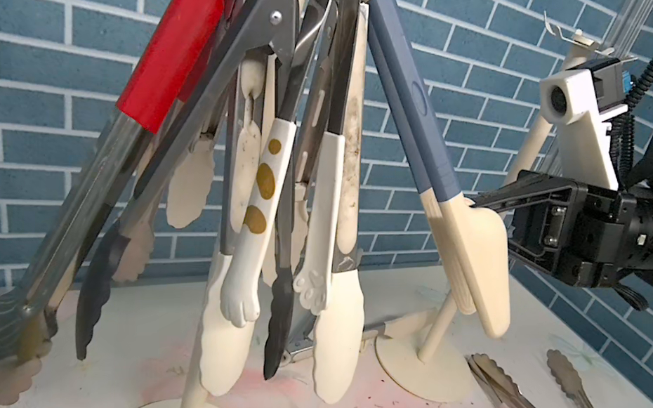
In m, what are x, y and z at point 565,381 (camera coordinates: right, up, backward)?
(0.351, -0.245, -0.656)

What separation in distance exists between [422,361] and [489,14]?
474 mm

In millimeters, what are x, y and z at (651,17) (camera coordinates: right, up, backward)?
(548, 289, -797)

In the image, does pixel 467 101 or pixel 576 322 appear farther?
pixel 576 322

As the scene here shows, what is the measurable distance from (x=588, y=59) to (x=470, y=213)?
13.1 centimetres

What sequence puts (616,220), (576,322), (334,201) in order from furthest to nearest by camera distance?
(576,322) → (616,220) → (334,201)

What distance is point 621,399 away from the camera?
68.7 centimetres

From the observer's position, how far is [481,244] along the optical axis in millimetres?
299

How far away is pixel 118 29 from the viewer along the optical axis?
475mm

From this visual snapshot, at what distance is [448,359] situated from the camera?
0.64 metres

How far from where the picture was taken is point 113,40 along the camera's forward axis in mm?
477

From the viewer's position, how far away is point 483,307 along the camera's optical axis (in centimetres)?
30.6

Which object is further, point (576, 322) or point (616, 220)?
point (576, 322)

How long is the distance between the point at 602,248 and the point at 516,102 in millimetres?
566

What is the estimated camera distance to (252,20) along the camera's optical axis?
202mm

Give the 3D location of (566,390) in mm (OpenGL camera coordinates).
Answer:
(353, -257, -656)

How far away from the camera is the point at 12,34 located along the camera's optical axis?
436 mm

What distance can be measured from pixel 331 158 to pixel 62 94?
1.175ft

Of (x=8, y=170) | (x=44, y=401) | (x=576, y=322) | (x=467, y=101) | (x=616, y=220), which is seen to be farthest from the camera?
(x=576, y=322)

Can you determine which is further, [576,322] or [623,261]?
[576,322]

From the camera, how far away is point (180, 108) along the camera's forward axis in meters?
0.22

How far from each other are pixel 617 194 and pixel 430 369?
0.38 meters

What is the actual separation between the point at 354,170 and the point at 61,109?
1.209 ft
